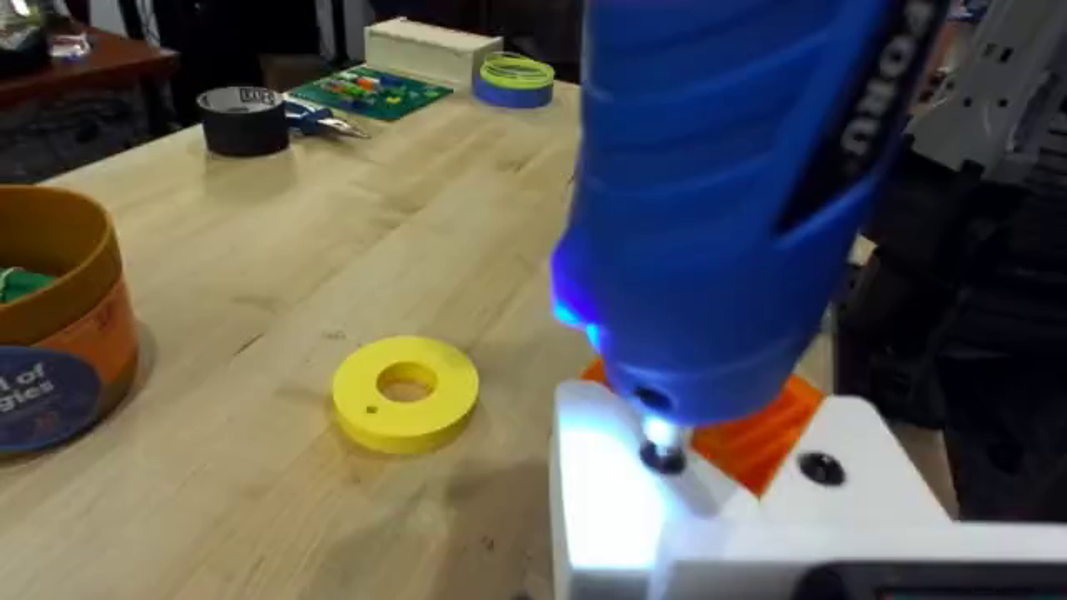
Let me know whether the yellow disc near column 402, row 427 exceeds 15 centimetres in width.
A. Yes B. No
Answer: B.
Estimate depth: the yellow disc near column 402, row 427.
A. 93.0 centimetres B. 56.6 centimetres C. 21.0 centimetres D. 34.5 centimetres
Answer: D.
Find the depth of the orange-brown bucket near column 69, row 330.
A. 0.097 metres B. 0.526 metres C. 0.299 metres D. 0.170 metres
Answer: C.
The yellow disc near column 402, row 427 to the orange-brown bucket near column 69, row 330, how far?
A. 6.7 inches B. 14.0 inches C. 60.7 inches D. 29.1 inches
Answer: A.
